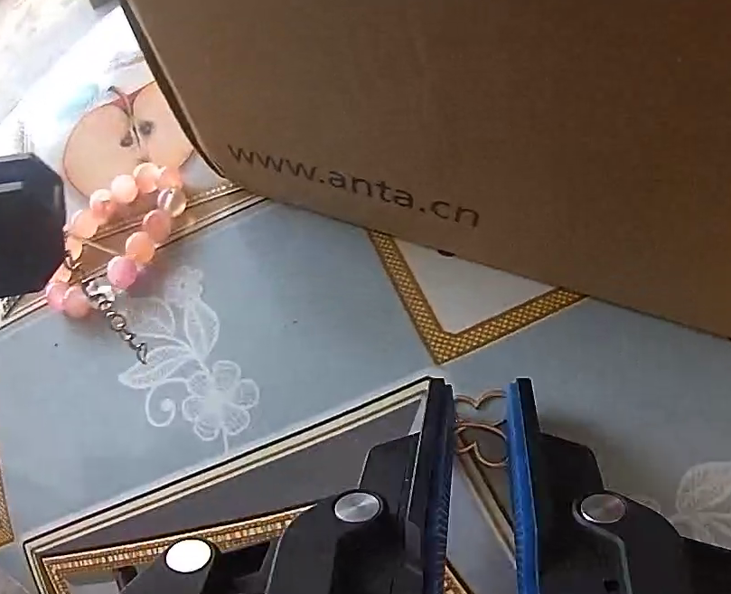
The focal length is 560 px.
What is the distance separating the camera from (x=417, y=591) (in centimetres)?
6.9

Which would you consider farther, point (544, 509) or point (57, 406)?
point (57, 406)

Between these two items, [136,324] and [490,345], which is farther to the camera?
[136,324]

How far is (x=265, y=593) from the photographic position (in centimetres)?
6.8

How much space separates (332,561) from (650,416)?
102 mm

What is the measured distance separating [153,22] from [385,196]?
86 millimetres

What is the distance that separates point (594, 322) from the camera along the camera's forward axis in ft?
0.50

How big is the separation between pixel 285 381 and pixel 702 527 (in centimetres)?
12.3

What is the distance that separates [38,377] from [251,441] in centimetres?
9.3

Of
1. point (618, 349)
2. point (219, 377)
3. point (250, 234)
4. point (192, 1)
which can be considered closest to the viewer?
point (192, 1)

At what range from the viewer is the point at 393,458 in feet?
0.31

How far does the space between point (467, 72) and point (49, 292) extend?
0.18 m

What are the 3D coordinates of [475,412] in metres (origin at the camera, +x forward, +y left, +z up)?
(0.145, -0.029, -0.031)

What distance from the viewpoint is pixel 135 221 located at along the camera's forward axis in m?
0.20

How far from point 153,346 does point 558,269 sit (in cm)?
13.0

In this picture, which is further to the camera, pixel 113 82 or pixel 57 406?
pixel 113 82

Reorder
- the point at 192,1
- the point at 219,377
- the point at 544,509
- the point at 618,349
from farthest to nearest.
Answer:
the point at 219,377 > the point at 618,349 > the point at 192,1 > the point at 544,509

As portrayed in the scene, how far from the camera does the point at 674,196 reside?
10.4 cm

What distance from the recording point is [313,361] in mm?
162

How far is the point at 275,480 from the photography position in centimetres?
14.9

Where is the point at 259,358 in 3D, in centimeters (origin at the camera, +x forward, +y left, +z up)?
(16.5, 3.2, -1.8)

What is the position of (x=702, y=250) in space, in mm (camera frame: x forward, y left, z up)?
(113, -79, 11)

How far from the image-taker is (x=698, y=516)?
0.12m
